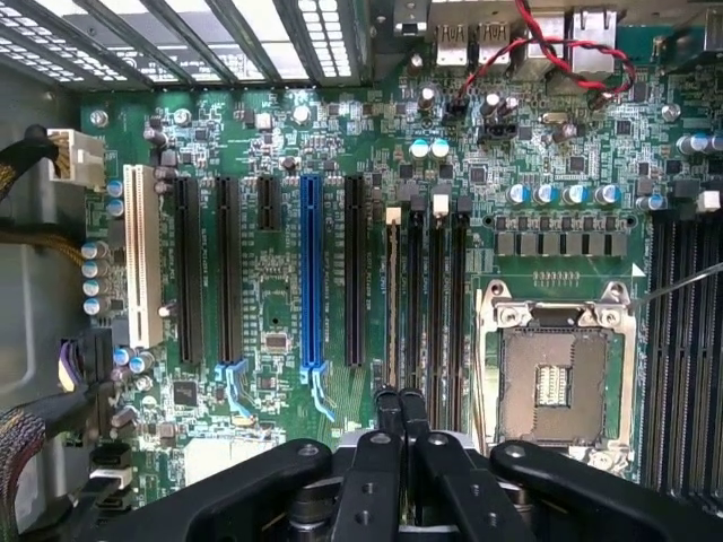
What's the range from the camera to the spot at <636, 32>?
Answer: 0.191 metres, roughly.
What's the range from the camera to the spot at <624, 55>?
Answer: 0.182 metres, roughly.
What's the range from the camera to the spot at <131, 452>?
Answer: 0.228 metres, roughly.
